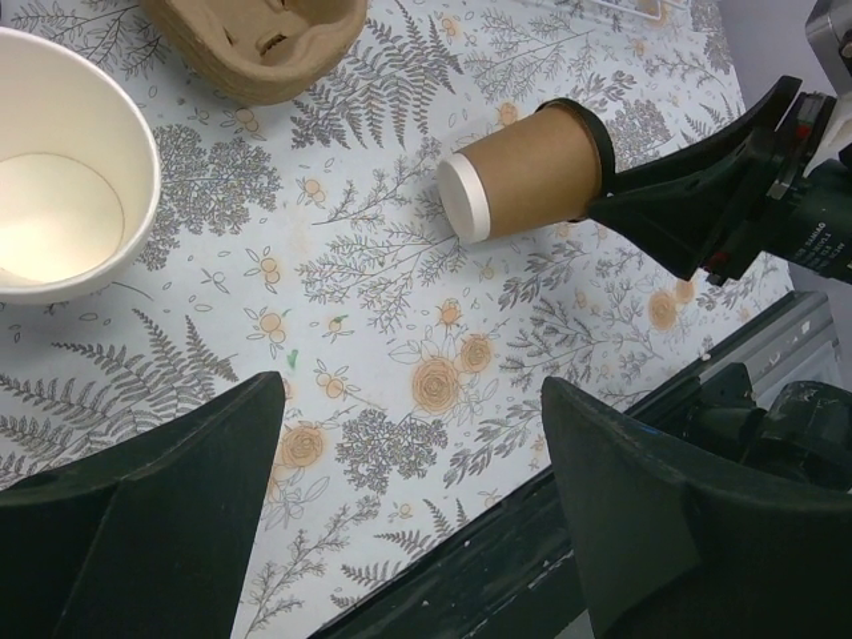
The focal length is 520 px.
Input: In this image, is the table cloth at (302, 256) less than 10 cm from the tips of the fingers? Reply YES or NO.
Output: NO.
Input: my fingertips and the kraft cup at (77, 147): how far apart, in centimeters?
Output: The Euclidean distance from the gripper fingertips to the kraft cup at (77, 147) is 19.6 cm.
